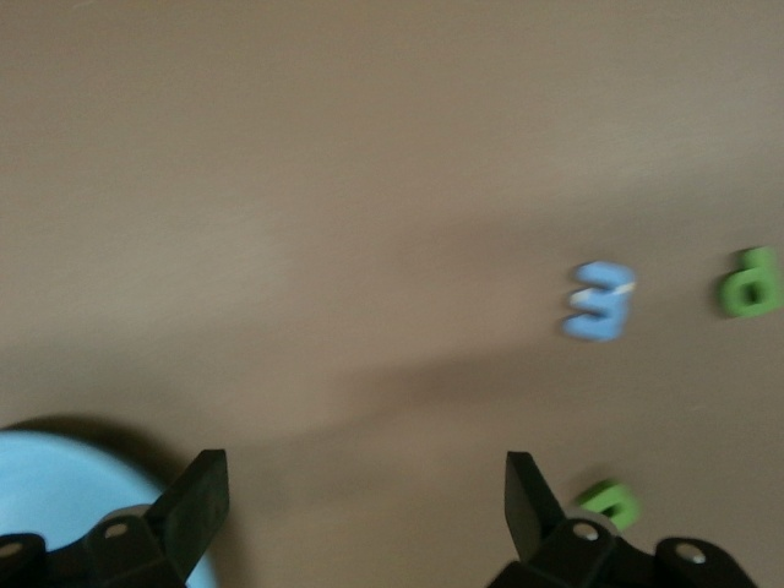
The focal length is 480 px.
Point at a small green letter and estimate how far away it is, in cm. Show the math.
Position in the image: (750, 293)
Edges: (742, 253), (755, 315)
Span in the image = sqrt((755 - 742)^2 + (315 - 253)^2) = 63 px
Physical span ≈ 3.2 cm
Distance from the camera = focal length * physical span / span in the image = 480 * 3.2 / 63 = 24.4 cm
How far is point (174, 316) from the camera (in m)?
0.250
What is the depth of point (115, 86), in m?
0.240
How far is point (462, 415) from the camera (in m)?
0.251
